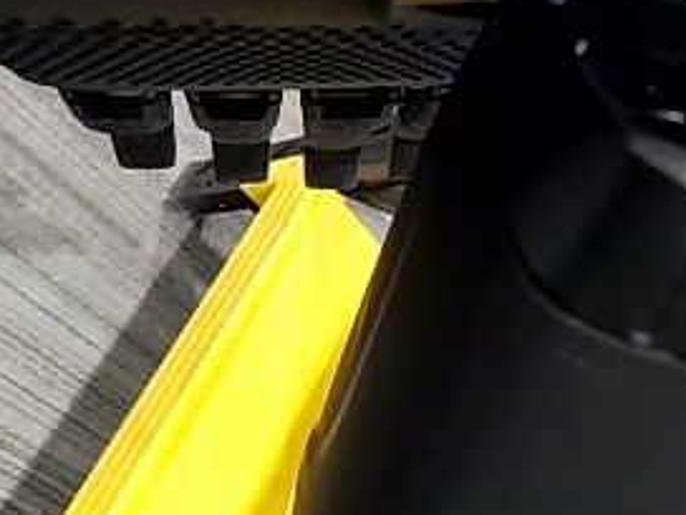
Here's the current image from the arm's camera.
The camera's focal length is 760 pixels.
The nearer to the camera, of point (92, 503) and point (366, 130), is point (366, 130).
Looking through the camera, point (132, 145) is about 6 in away.
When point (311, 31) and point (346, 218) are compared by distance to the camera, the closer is point (311, 31).
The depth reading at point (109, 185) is 26 in.
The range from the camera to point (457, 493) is 3 in.
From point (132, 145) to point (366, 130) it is 2 in.
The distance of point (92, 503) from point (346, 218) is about 10 in.
